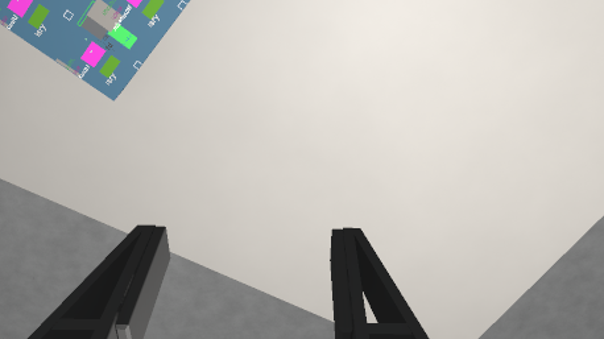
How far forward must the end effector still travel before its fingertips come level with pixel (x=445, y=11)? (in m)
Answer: 0.285 m along the approach axis.
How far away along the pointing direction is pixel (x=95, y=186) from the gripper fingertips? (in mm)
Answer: 269 mm along the approach axis.
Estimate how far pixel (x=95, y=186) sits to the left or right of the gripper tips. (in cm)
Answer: My estimate is 16.5 cm left.
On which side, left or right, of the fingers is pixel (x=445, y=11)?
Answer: My answer: right.
